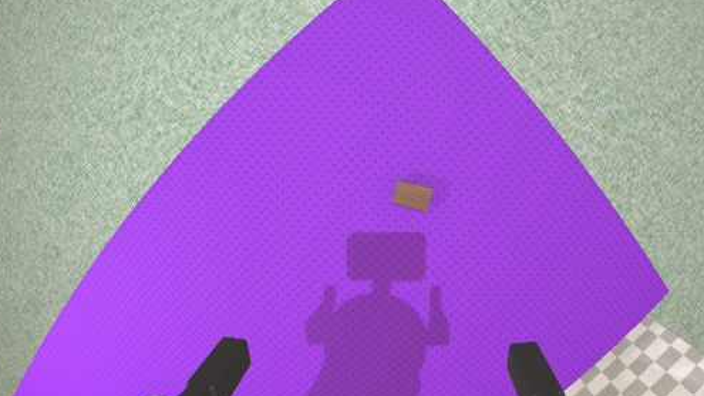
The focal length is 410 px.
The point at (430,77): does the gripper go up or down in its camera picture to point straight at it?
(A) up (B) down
A
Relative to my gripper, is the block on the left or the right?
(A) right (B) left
A
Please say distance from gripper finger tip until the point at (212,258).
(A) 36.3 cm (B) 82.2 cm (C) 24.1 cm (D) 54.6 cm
A
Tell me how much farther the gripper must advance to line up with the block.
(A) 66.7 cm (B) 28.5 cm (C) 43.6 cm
B
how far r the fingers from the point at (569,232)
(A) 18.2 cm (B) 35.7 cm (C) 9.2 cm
B
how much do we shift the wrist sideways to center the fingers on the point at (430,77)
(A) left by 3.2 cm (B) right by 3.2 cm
B
